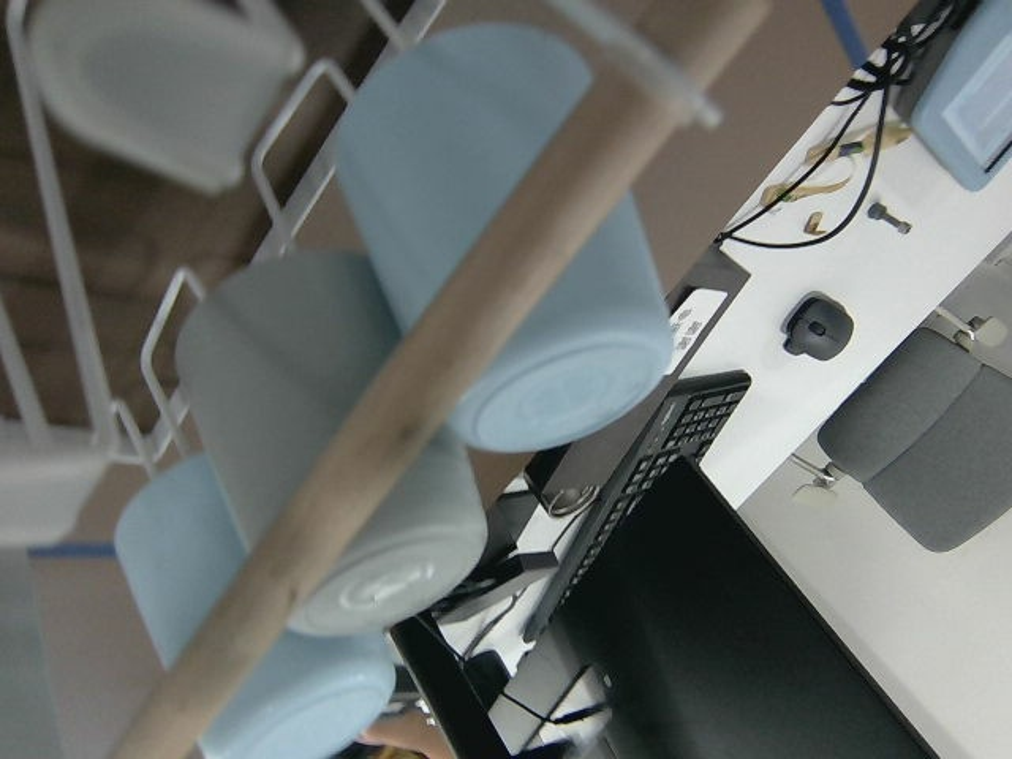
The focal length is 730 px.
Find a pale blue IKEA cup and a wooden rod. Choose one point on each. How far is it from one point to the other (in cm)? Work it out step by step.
Pale blue IKEA cup: pixel (445, 127), depth ≈ 16.3 cm
Wooden rod: pixel (620, 122), depth ≈ 10.0 cm
Offset in the image plane ≈ 3.6 cm
Depth offset = 16.3 - 10.0 = 6.3 cm
Distance = √(offset in the image plane² + depth offset²) = √(3.6² + 6.3²) = 7.3 cm
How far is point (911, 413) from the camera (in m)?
1.82
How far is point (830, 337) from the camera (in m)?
0.79
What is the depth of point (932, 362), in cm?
180.1
